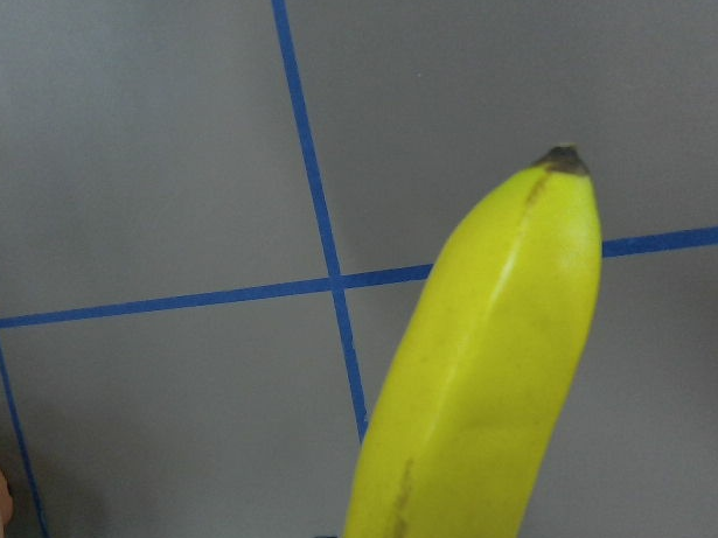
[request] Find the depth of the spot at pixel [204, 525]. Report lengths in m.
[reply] Estimated at 0.482 m.
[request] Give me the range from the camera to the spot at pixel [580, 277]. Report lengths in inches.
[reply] Its depth is about 4.6 in.
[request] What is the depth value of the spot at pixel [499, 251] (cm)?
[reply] Looks like 11.8 cm.
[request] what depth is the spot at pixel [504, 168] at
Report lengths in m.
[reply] About 0.332 m from the camera.
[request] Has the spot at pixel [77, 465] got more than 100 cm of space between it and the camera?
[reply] no
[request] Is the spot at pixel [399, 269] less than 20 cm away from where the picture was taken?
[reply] no
